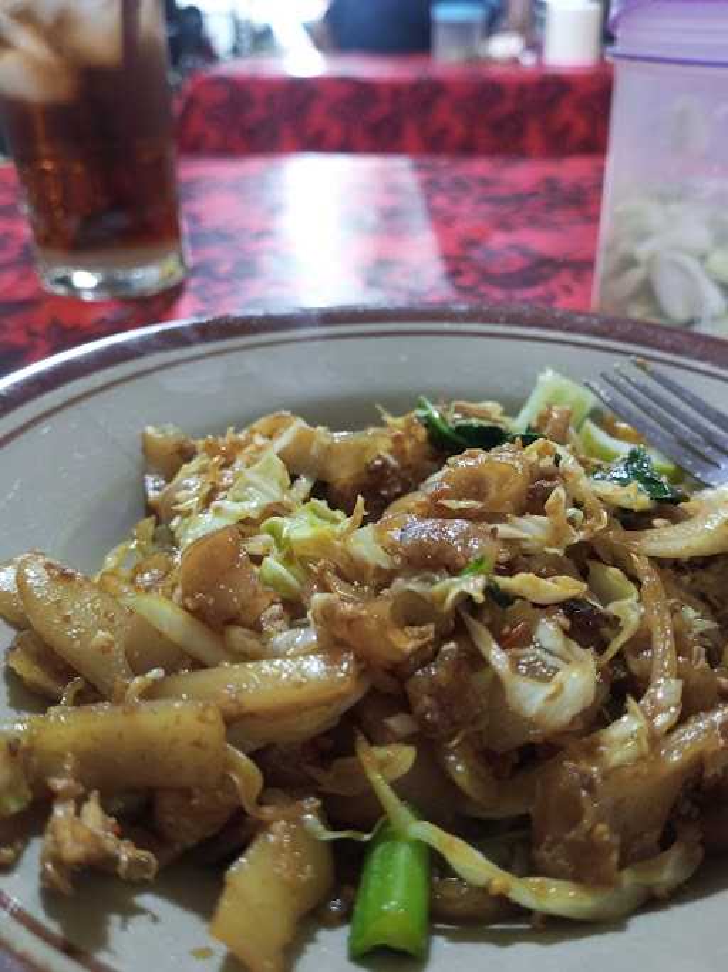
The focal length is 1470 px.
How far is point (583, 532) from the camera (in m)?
0.351
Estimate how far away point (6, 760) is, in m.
0.289
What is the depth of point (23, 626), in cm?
33.6
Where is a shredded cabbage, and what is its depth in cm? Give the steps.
Location: (539, 890)
Edges: (386, 813), (670, 893)
Size in pixels = sqrt((670 - 386)**2 + (893 - 813)**2) = 295 px
Real size ~ 6.0 cm
Depth = focal length * real size / size in pixels = 1470 * 6.0 / 295 = 29.9 cm
